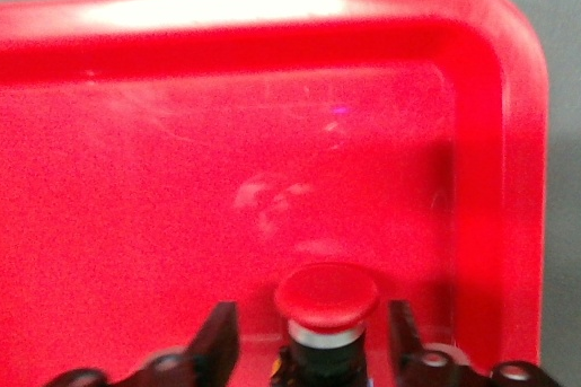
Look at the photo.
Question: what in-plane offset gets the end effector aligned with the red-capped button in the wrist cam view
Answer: Needs 0.006 meters to the right and 0.020 meters up to point at the red-capped button.

